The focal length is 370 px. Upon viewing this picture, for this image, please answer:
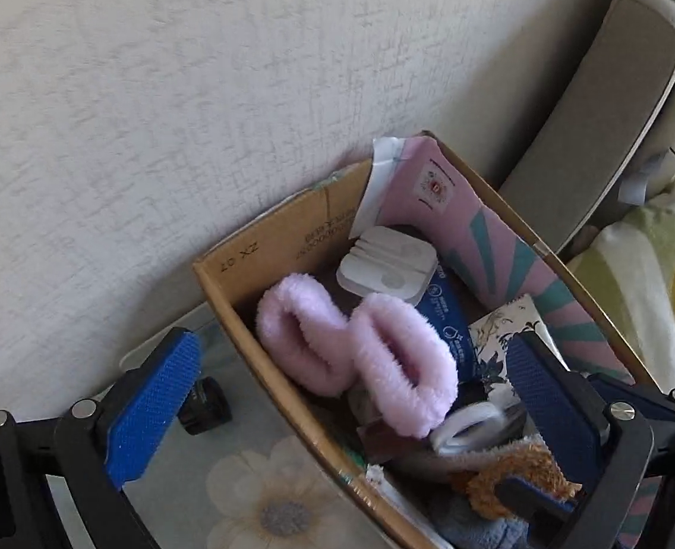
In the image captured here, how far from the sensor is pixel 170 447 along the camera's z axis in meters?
0.205

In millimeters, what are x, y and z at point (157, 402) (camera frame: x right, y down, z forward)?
(-45, 33, 80)

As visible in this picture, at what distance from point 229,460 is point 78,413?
0.549 feet

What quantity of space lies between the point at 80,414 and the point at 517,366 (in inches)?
4.54

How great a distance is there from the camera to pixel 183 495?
0.193 m

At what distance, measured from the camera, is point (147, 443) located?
0.073 metres

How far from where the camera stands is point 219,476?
0.656 feet

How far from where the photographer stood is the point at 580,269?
1.246 feet

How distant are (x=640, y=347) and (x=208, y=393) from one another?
455mm

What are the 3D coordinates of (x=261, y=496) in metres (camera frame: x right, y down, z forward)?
(-0.049, 0.142, 0.196)

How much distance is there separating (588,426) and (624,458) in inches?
0.52

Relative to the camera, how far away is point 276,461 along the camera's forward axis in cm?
20.6

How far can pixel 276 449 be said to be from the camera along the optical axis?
209mm

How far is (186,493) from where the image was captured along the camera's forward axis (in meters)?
0.193

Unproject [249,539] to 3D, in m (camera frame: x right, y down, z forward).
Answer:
(-0.058, 0.171, 0.184)

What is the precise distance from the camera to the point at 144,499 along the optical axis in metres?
0.186
